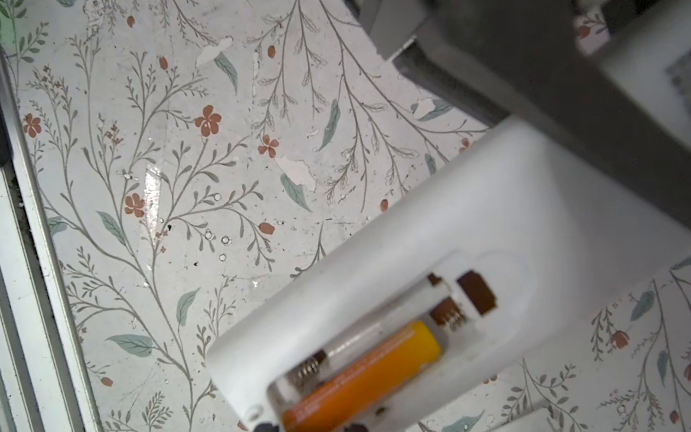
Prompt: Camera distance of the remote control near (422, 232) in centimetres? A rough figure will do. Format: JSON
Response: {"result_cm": 9}

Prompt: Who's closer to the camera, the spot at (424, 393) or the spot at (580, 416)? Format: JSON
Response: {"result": "spot at (424, 393)"}

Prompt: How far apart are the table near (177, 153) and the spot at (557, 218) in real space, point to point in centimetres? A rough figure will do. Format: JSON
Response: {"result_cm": 25}

